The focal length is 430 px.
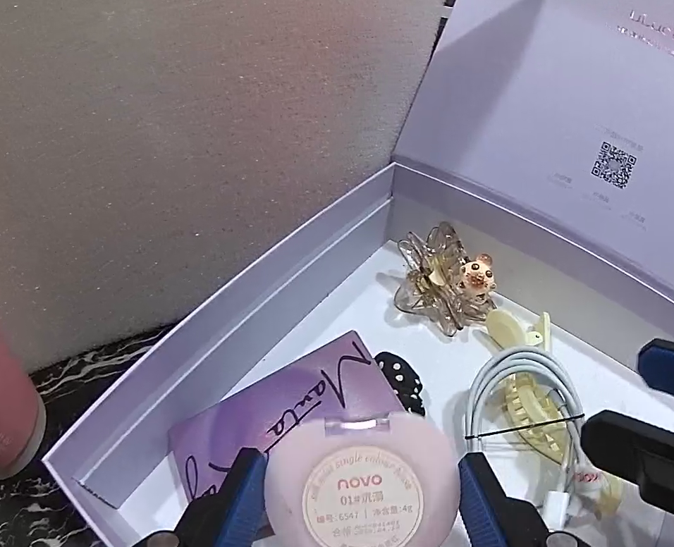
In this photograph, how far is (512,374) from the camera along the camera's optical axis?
0.584ft

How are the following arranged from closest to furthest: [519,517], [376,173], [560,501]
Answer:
1. [519,517]
2. [560,501]
3. [376,173]

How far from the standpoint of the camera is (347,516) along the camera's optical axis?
99 mm

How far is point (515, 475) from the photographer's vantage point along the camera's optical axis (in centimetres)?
16.1

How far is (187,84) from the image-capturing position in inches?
6.14

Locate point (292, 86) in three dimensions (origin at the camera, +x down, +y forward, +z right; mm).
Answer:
(-84, 180, -20)

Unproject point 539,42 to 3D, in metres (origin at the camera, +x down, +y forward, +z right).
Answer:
(-0.128, 0.189, 0.103)

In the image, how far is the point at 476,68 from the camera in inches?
8.18

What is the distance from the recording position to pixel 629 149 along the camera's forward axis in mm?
172

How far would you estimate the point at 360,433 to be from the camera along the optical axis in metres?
0.114

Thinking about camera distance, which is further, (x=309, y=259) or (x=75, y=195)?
(x=309, y=259)

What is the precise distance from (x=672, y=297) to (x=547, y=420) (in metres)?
0.093

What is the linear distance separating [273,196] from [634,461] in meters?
0.187

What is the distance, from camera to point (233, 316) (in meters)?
0.176

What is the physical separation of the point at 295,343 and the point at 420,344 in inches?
2.48

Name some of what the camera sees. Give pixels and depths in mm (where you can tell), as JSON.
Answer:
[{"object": "round pink compact", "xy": [364, 498], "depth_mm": 102}, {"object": "white foam board", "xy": [149, 82], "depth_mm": 148}, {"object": "open lavender box", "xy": [219, 322], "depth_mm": 169}, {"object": "coiled white cable", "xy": [511, 359]}, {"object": "bear", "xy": [479, 277], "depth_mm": 205}, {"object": "black dotted scrunchie", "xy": [402, 378]}]

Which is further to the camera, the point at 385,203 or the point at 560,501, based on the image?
the point at 385,203

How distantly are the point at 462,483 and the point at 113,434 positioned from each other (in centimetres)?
12.1
